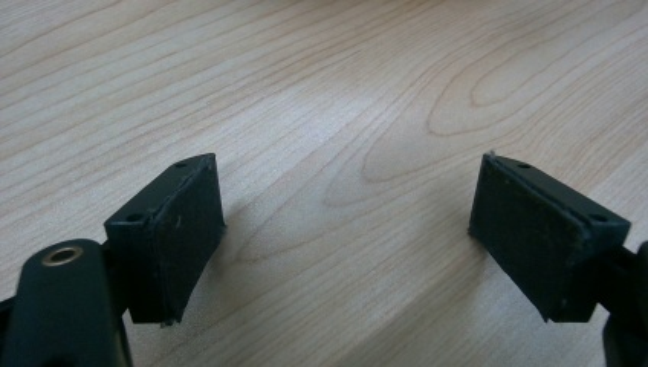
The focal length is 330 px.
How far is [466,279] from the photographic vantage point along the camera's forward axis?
9.5 cm

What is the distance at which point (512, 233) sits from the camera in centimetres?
7.6

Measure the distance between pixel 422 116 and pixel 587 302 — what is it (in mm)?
73

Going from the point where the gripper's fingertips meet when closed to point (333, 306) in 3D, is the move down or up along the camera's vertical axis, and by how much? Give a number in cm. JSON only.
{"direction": "down", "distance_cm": 2.8}

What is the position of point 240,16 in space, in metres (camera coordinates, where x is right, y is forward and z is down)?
(-0.034, 0.137, -0.069)

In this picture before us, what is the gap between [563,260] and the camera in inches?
2.47

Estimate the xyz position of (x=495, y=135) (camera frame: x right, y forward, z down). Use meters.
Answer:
(0.061, 0.115, -0.017)

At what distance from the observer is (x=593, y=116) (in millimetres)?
119

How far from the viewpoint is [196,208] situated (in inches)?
2.95

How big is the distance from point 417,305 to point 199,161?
0.07 meters

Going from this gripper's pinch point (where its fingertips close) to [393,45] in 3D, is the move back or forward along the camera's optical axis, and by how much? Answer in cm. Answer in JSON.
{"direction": "forward", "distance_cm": 1.9}

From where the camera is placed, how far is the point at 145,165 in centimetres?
10.8

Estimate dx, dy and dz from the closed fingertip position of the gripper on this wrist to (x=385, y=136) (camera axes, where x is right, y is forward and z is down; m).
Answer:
(0.011, 0.001, -0.022)

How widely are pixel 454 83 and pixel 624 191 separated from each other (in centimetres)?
6.6

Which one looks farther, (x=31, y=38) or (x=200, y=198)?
(x=31, y=38)

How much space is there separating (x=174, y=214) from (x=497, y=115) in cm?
11.1

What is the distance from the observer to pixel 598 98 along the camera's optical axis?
123 mm

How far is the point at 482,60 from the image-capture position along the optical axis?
0.13 metres

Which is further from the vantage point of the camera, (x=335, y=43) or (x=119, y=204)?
(x=335, y=43)

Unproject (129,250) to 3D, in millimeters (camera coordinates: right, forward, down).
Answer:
(-35, 60, 12)

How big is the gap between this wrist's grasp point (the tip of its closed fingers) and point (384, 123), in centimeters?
3.0

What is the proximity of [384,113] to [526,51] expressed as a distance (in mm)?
68

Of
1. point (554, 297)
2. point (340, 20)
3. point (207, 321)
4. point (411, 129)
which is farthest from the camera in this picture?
point (340, 20)

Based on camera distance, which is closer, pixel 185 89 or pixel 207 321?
pixel 207 321

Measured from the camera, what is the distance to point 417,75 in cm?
12.5

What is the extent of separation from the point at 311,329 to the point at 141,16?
0.456 feet

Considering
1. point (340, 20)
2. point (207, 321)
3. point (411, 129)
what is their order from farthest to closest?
1. point (340, 20)
2. point (411, 129)
3. point (207, 321)
